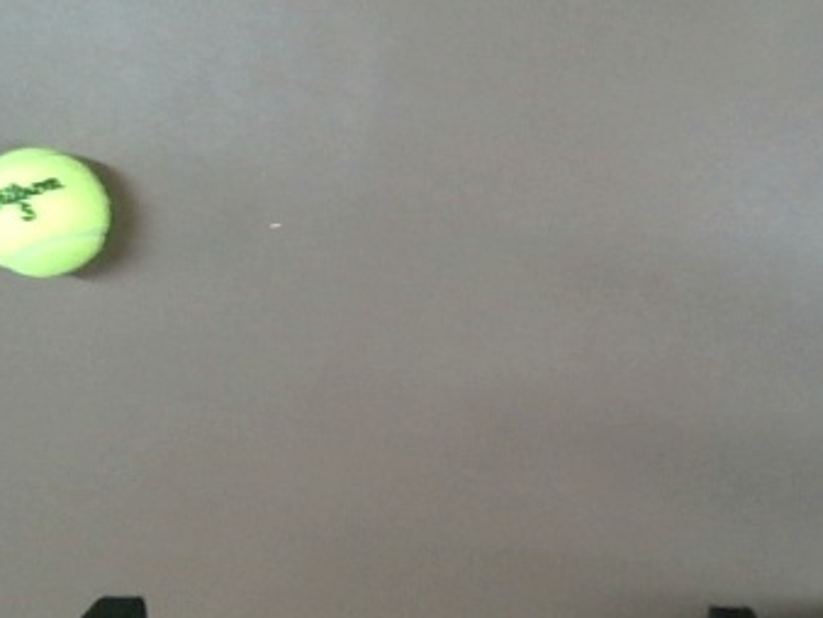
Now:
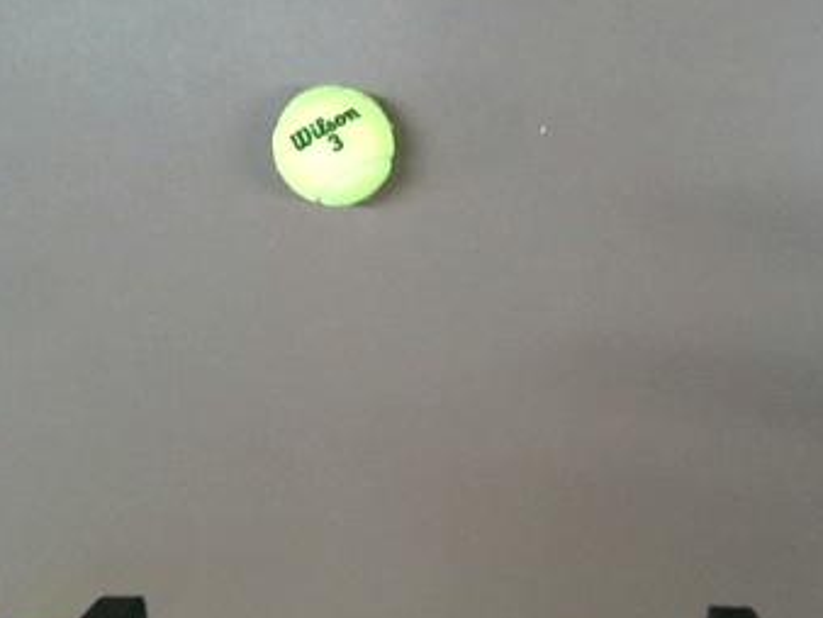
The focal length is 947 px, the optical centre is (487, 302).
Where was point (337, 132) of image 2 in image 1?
[30, 201]
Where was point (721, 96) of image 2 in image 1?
[465, 216]
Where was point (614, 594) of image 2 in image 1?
out of view
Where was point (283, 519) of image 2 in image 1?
out of view
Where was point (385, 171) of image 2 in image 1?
[95, 245]
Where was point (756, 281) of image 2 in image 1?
[482, 410]
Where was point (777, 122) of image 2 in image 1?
[520, 251]
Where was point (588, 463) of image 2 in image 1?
[288, 577]
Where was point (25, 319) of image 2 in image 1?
out of view
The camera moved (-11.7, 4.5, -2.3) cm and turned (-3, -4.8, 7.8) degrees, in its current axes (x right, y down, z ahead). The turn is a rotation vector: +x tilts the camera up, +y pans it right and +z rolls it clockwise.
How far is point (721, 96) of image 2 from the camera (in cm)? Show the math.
In image 1: (465, 216)
Lens distortion: small
Without the rotation = (465, 216) rotated by (3, 4.8, -7.8) degrees = (529, 164)
Parallax in x = 529 − 721 = -192 px
Pixels from centre = 529 − 487 = 42 px
Depth = (focal length × move right − pixels from centre × move ahead) ÷ parallax = (947 × (-11.7) − 42 × (-2.3)) ÷ (-192) = (-11079.9 − (-96.6)) ÷ (-192) = -10983.3 ÷ (-192) = 57.2 cm
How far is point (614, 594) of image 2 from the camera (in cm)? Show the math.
In image 1: out of view, so can't triangulate
Depth by eye ≈ 63.8 cm
